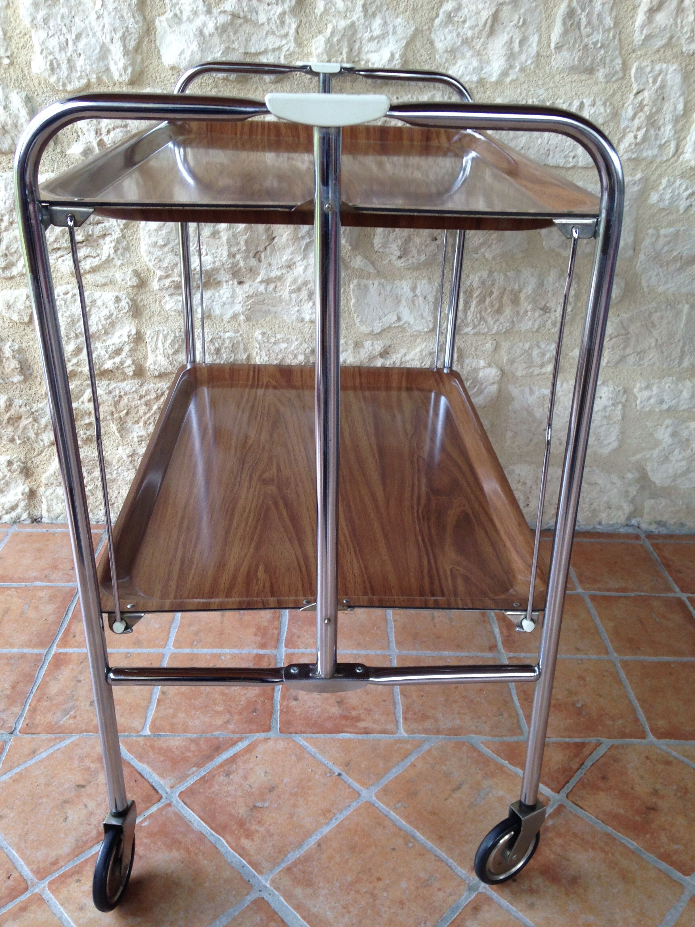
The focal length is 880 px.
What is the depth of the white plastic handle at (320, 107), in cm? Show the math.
Opposite edges: (266, 106), (389, 106)
Actual size ≈ 8.4 cm
Size in the image = 389 - 266 = 123 px
Distance from the camera = focal length * actual size / size in the image = 880 * 8.4 / 123 = 60.1 cm
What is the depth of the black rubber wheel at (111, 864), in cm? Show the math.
Opposite edges: (119, 828), (100, 911)
Actual size ≈ 8.4 cm
Size in the image = sqrt((119 - 100)^2 + (911 - 828)^2) = 85 px
Distance from the camera = focal length * actual size / size in the image = 880 * 8.4 / 85 = 87.0 cm
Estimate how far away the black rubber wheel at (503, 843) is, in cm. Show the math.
Opposite edges: (520, 820), (477, 875)
Actual size ≈ 7.3 cm
Size in the image = sqrt((520 - 477)^2 + (875 - 820)^2) = 70 px
Distance from the camera = focal length * actual size / size in the image = 880 * 7.3 / 70 = 91.8 cm
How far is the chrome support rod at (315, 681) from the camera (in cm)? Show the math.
Opposite edges: (106, 676), (537, 676)
Actual size ≈ 38.3 cm
Size in the image = 537 - 106 = 431 px
Distance from the camera = focal length * actual size / size in the image = 880 * 38.3 / 431 = 78.2 cm
